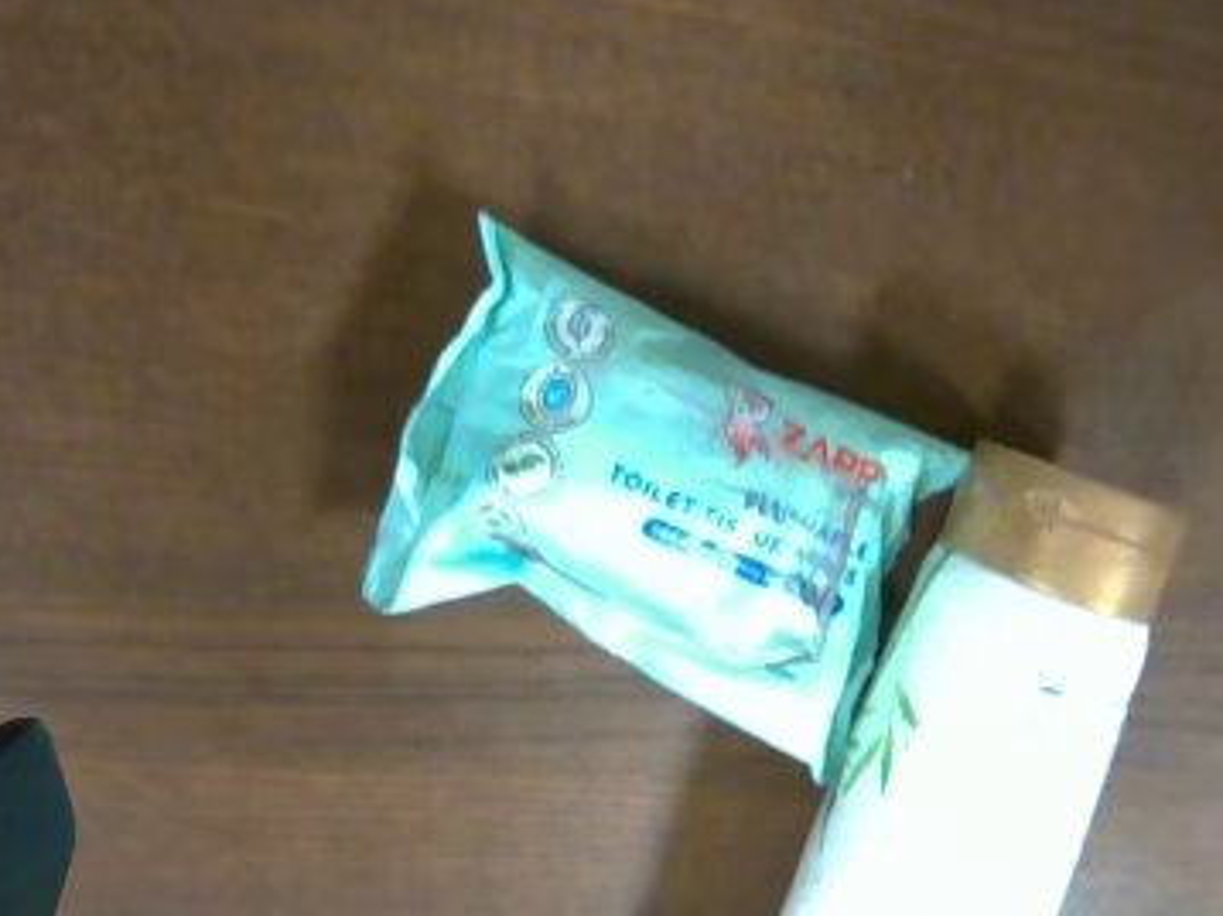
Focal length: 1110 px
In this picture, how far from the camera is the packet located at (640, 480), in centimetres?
22.1 cm

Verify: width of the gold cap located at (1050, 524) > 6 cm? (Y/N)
N

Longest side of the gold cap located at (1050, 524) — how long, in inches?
1.9 in

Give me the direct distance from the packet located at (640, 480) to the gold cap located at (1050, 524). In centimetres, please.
8.8 cm

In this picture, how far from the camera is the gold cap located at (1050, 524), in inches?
9.2 in

